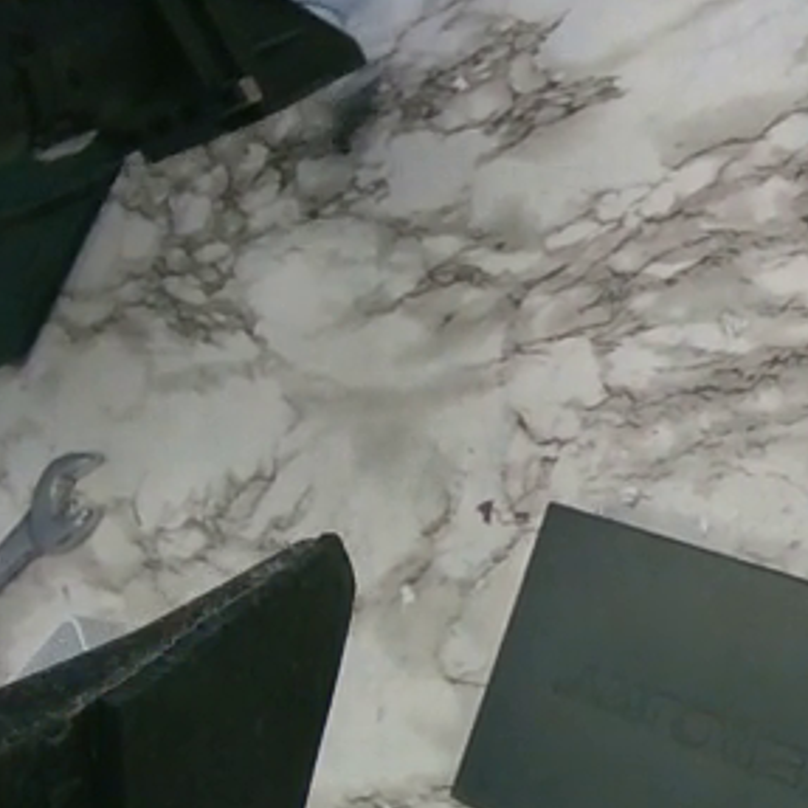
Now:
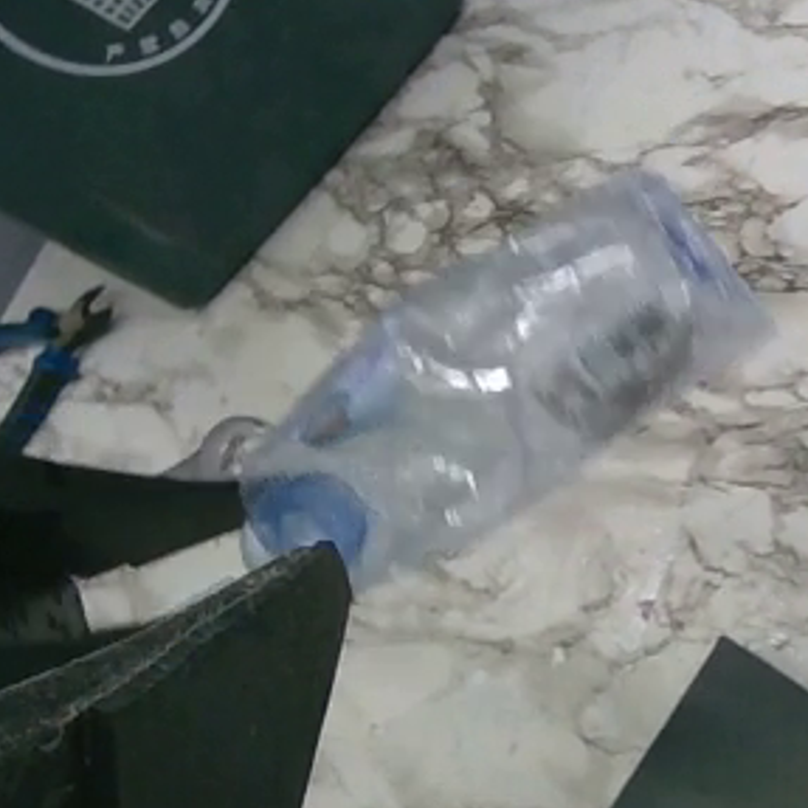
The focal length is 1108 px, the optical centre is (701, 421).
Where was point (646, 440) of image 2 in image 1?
[453, 329]
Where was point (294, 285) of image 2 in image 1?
[98, 306]
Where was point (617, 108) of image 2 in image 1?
[367, 3]
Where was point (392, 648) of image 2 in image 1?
hidden
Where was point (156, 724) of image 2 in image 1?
on the gripper
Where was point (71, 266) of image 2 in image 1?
out of view
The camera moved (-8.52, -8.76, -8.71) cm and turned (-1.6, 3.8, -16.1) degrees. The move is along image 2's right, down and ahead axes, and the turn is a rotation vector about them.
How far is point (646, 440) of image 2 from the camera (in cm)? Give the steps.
Match in image 1: (453, 329)
Lens distortion: small
Corrected for the turn = (453, 329) rotated by (1.6, -3.8, 16.1) degrees = (415, 219)
Shift in x = 415 - 646 = -231 px
Pixels from centre = 415 - 701 = -286 px
Depth = (focal length × move right - pixels from centre × move ahead) / shift = (1108 × (-8.52) - (-286) × (-8.71)) / (-231) = (-9440.16 - 2491.06) / (-231) = -11931.22 / (-231) = 51.7 cm
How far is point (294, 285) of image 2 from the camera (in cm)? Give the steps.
Match in image 1: (98, 306)
Lens distortion: small
Corrected for the turn = (98, 306) rotated by (1.6, -3.8, 16.1) degrees = (60, 89)
Shift in x = 60 - 294 = -234 px
Pixels from centre = 60 - 701 = -641 px
Depth = (focal length × move right - pixels from centre × move ahead) / shift = (1108 × (-8.52) - (-641) × (-8.71)) / (-234) = (-9440.16 - 5583.11) / (-234) = -15023.27 / (-234) = 64.2 cm
